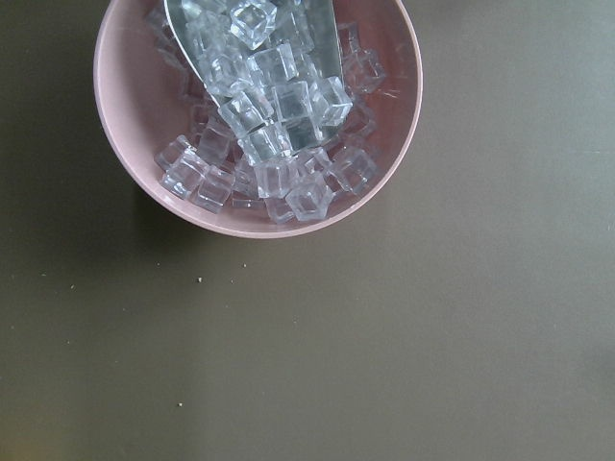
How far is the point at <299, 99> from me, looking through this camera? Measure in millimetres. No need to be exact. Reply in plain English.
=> 278 millimeters, roughly.
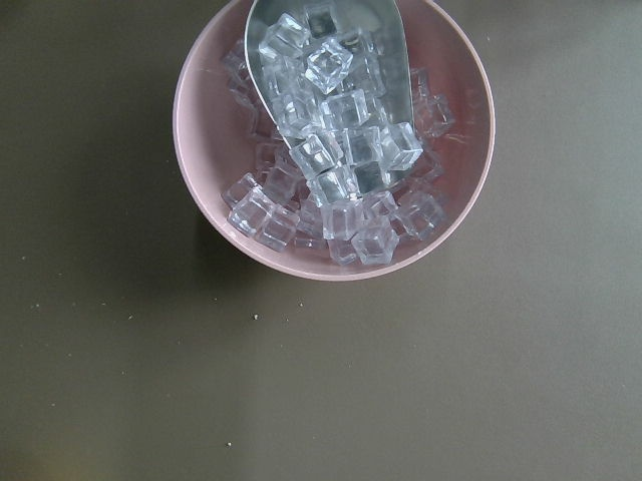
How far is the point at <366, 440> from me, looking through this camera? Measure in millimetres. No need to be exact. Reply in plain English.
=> 363 millimeters, roughly.
